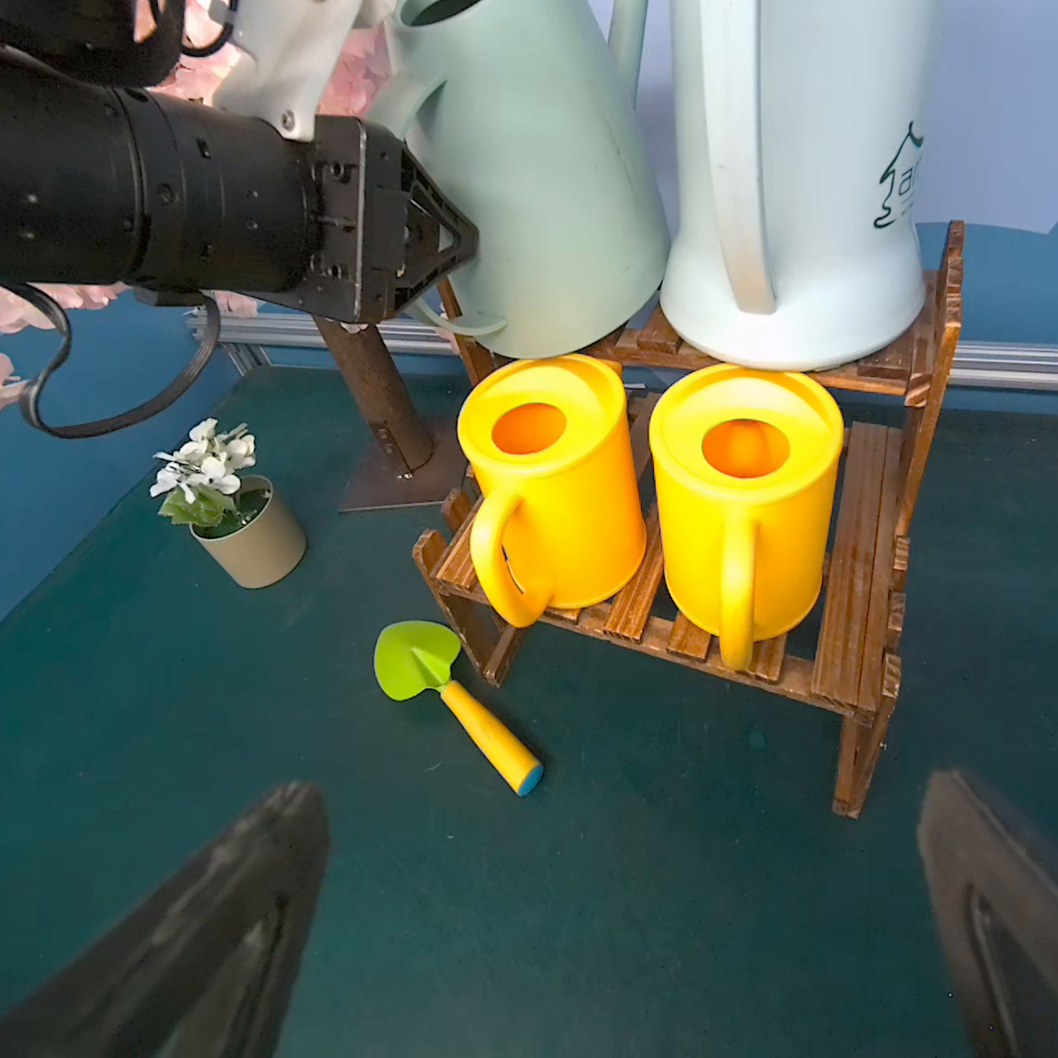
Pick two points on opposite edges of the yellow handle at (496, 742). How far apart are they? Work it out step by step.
Actual span ≈ 10.6 cm
Edge pixels: (444, 684), (534, 785)
Span in pixels = sqrt((534 - 444)^2 + (785 - 684)^2) = 135 px
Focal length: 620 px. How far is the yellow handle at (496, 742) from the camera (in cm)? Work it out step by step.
Distance = focal length * actual span / span in pixels = 620 * 10.6 / 135 = 48.7 cm
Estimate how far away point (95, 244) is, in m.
0.181
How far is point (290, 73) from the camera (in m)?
0.217
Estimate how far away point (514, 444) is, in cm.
35.5
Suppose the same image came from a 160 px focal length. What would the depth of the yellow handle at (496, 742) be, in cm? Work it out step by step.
Distance = focal length * actual span / span in pixels = 160 * 10.6 / 135 = 12.6 cm
